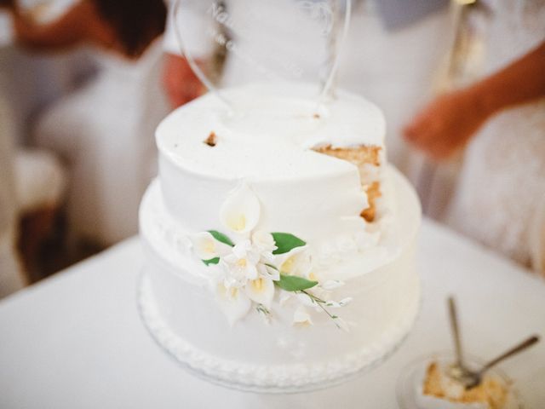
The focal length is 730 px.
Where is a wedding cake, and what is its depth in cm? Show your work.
Pixel: (277, 239)
Opposite edges: (264, 85), (292, 389)
Span in pixels = sqrt((292 - 264)**2 + (389 - 85)**2) = 305 px
Real span ~ 31.3 cm
Distance = focal length * real span / span in pixels = 730 * 31.3 / 305 = 74.9 cm
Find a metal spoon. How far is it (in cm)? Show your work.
Pixel: (459, 364)
Opposite edges: (450, 296), (462, 383)
Span in pixels = sqrt((462 - 450)**2 + (383 - 296)**2) = 88 px
Real span ~ 9.9 cm
Distance = focal length * real span / span in pixels = 730 * 9.9 / 88 = 82.1 cm
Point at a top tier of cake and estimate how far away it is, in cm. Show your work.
Pixel: (274, 159)
Opposite edges: (160, 156), (383, 163)
Span in pixels = sqrt((383 - 160)**2 + (163 - 156)**2) = 223 px
Real span ~ 22.7 cm
Distance = focal length * real span / span in pixels = 730 * 22.7 / 223 = 74.3 cm
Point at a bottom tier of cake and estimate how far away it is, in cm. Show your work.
Pixel: (279, 337)
Opposite edges: (159, 342), (417, 296)
Span in pixels = sqrt((417 - 159)**2 + (342 - 296)**2) = 262 px
Real span ~ 27.5 cm
Distance = focal length * real span / span in pixels = 730 * 27.5 / 262 = 76.6 cm
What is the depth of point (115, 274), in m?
0.992
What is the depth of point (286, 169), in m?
0.705
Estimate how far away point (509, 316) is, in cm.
92.8
